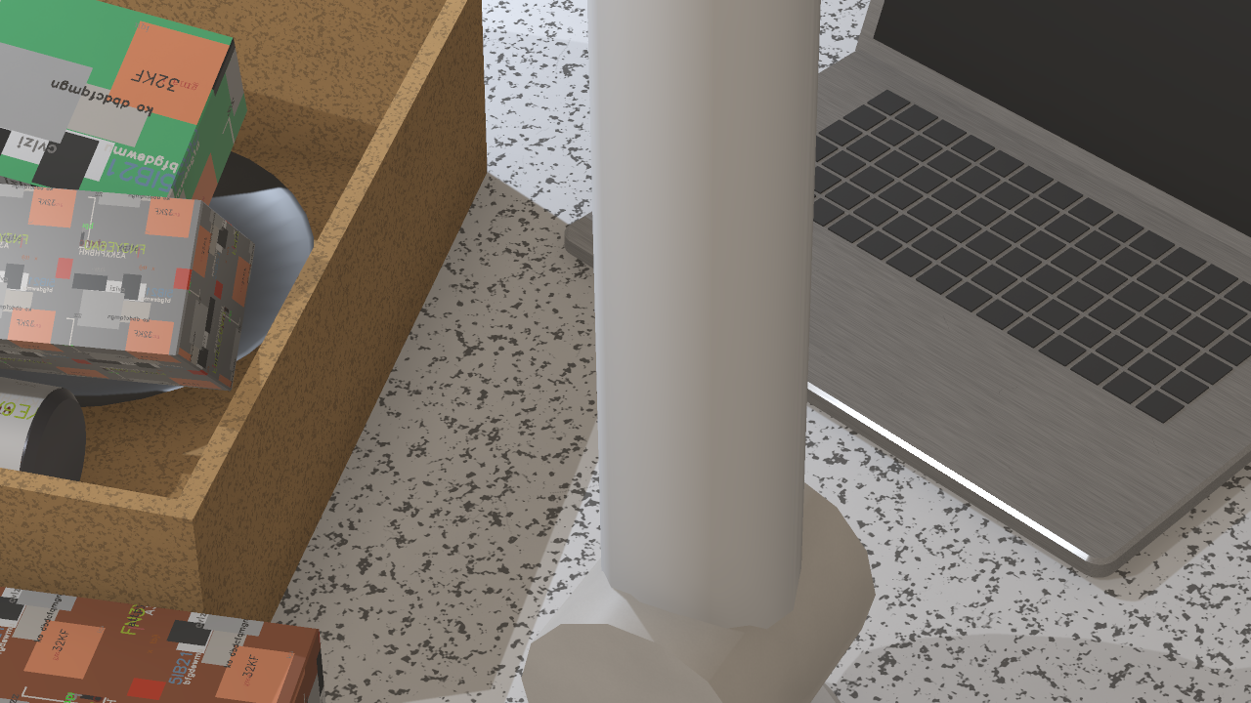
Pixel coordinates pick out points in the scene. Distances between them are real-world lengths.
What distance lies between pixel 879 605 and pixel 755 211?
36.2cm

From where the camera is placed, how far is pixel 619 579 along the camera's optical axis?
110.3cm

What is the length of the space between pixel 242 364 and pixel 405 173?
12.3 centimetres

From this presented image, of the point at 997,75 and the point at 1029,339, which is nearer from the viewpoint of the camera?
the point at 1029,339

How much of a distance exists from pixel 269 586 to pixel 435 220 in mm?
246

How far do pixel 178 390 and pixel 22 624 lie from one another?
235 millimetres

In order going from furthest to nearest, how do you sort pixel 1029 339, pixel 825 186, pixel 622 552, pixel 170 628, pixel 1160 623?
pixel 825 186 → pixel 1029 339 → pixel 1160 623 → pixel 170 628 → pixel 622 552

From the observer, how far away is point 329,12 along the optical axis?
1486mm

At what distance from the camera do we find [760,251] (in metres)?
0.991

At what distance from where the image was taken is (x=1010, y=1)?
1534mm

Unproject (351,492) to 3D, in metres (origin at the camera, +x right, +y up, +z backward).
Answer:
(-0.124, -0.064, -1.353)

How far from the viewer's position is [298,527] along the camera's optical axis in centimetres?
130.8

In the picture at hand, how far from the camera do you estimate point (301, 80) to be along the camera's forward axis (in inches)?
59.76

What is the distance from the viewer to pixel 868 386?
139.2 centimetres

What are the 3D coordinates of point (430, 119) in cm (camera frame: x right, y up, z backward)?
(-9.2, 11.0, -141.3)

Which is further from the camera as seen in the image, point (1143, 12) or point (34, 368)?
point (1143, 12)

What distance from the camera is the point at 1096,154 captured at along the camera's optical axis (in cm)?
151.5
